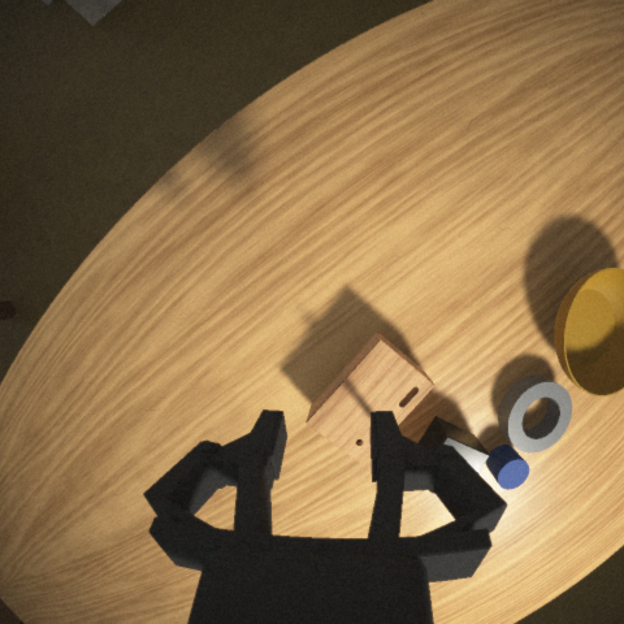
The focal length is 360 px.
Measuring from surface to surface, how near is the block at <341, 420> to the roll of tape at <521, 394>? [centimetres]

about 6 cm

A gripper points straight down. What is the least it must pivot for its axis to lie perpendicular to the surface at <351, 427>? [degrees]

about 0°

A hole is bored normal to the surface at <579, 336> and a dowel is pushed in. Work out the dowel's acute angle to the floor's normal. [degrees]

about 0°

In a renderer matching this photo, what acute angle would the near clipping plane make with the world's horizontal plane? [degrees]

about 8°

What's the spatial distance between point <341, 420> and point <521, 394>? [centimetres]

about 12 cm

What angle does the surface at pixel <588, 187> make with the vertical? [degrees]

about 90°

